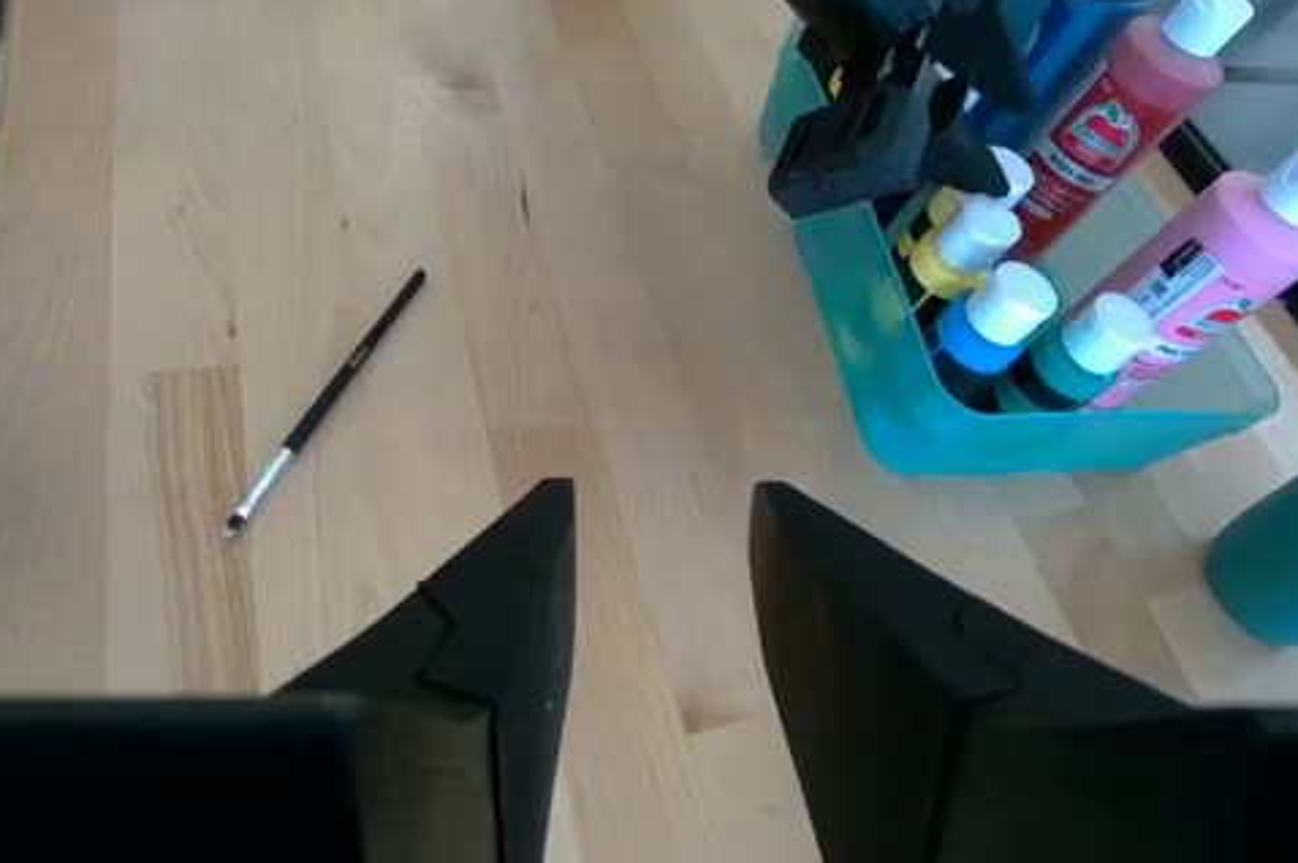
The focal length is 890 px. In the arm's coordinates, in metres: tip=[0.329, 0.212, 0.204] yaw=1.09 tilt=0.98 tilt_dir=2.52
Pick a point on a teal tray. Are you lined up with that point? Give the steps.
Teal tray: at (930, 438)
Where the gripper would land if it went straight down: (479, 799)
Error right in the picture ≈ 0.177 m
Error up in the picture ≈ 0.142 m
Picture right, in the arm's axes = (cos(yaw), sin(yaw)) = (cos(1.09), sin(1.09)) = (0.462, 0.887)
Picture up, in the arm's axes = (-sin(yaw), cos(yaw)) = (-0.887, 0.462)
Move = error right × picture right + error up × picture up = 0.177 × (0.462, 0.887) + 0.142 × (-0.887, 0.462) = (-0.044, 0.223) m
New position = tip + move = (0.329, 0.212) + (-0.044, 0.223) = (0.285, 0.435) m
Length of the move = √((-0.044)² + 0.223²) = 0.227 m
Lined up (within 0.02 m)? 0.227 ≥ 0.02, so no
